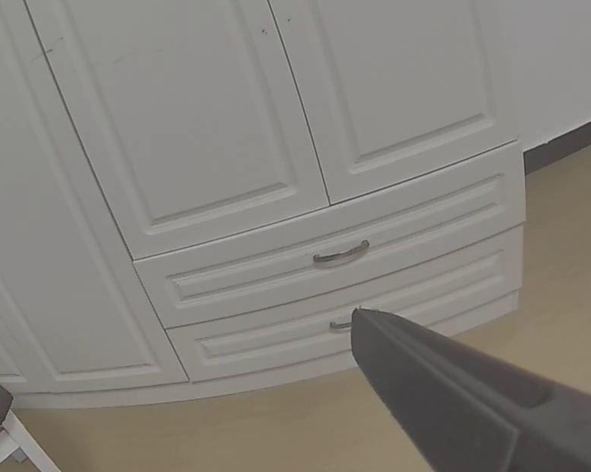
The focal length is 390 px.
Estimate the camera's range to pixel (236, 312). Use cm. 85.0 centimetres
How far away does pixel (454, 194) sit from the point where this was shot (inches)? 30.9 inches
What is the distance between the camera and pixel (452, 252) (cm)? 85.3 centimetres
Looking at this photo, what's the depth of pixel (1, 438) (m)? 0.479 metres
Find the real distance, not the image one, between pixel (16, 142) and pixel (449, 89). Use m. 0.810 metres
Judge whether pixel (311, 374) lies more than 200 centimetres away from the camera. no
